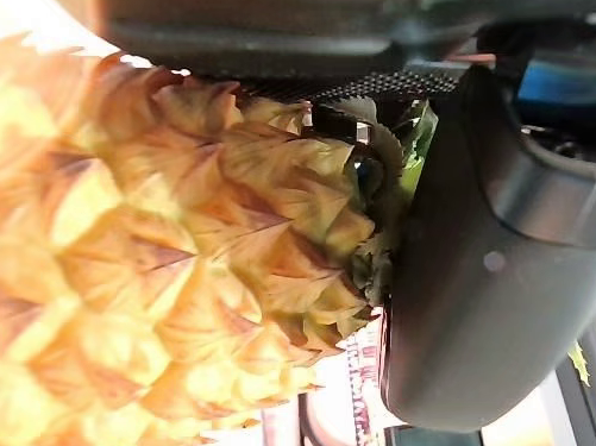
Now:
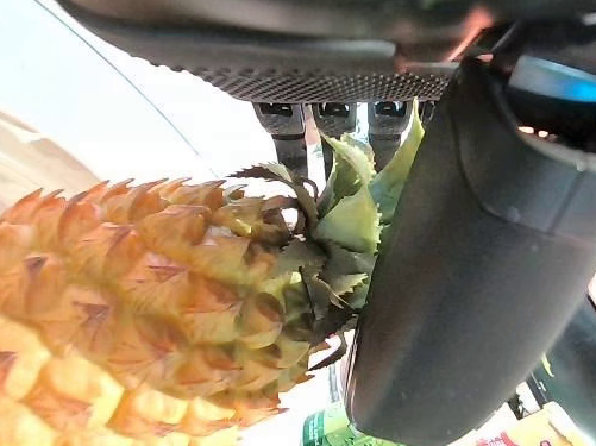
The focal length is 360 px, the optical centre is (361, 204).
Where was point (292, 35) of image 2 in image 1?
on the gripper
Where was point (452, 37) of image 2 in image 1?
on the gripper
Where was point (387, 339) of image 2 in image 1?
on the gripper
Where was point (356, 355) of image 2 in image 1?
on the gripper
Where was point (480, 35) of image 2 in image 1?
on the gripper
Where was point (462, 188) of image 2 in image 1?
on the gripper
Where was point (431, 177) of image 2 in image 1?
on the gripper
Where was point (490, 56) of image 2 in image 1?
on the gripper
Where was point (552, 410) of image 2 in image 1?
out of view
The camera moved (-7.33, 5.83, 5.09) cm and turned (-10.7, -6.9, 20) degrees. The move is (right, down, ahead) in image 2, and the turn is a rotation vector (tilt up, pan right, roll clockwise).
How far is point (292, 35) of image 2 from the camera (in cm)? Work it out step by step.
Match in image 1: it moves with the camera, so can't triangulate
Estimated depth: about 5.5 cm
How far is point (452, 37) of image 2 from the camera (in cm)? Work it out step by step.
Match in image 1: it moves with the camera, so can't triangulate
Estimated depth: about 5.5 cm
